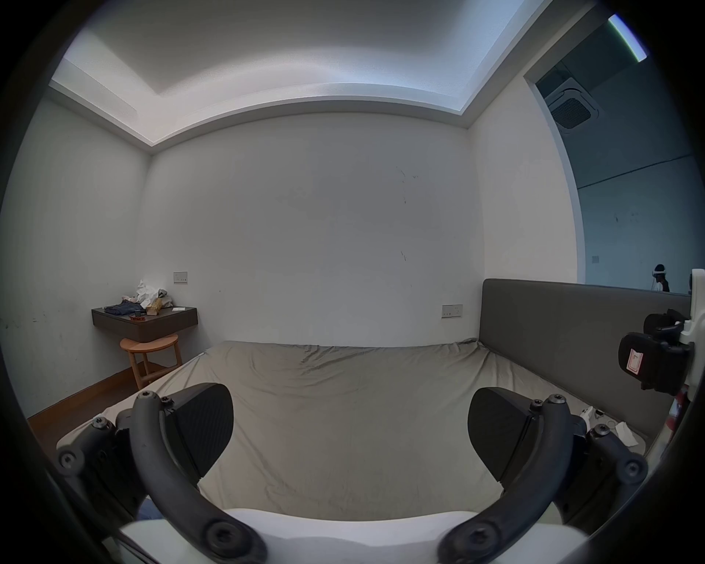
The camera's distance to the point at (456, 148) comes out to 1.37 m.
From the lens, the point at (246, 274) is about 1.38 m away.
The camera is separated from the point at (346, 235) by 1.39 m.
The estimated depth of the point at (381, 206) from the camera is 1.39 m.
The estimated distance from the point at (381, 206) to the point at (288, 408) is 1.31 m.
